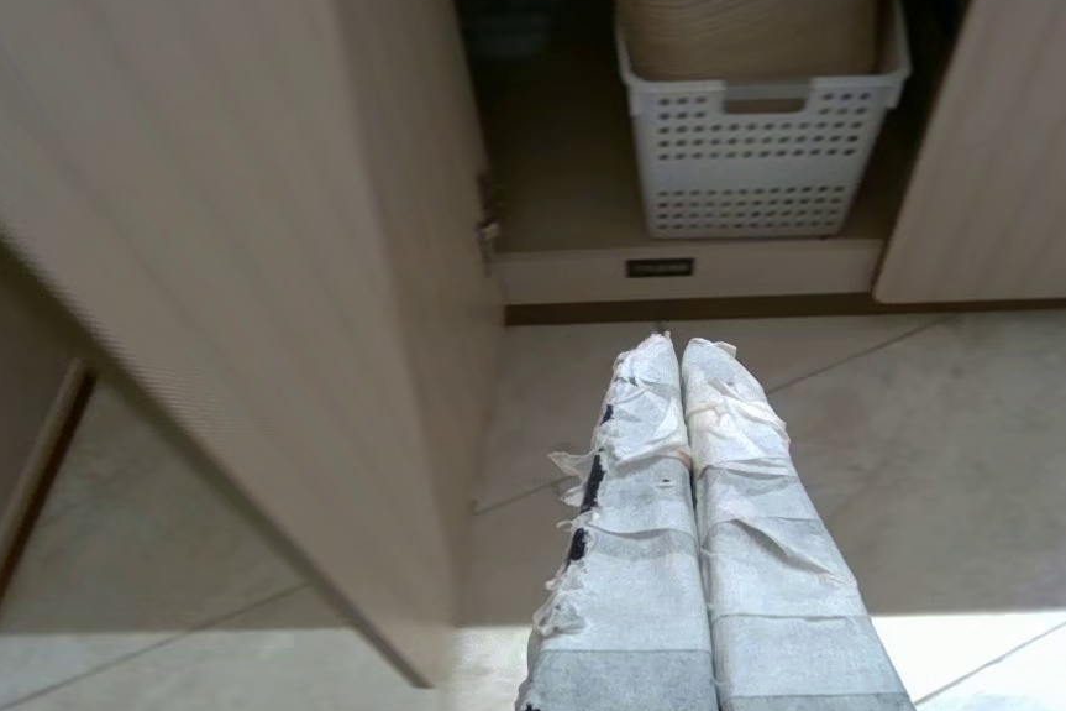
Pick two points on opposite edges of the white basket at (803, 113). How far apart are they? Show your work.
Actual size ≈ 24.5 cm
Edges: (636, 142), (898, 98)
Size in the image = √((898 - 636)² + (142 - 98)²) = 266 px
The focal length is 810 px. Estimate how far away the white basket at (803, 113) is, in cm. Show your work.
Distance = focal length · actual size / size in the image = 810 · 24.5 / 266 = 74.6 cm
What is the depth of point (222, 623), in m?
0.76
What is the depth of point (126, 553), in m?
0.80
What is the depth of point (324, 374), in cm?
43.2
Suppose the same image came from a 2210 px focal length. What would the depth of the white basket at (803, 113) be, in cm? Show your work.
Distance = focal length · actual size / size in the image = 2210 · 24.5 / 266 = 203.6 cm
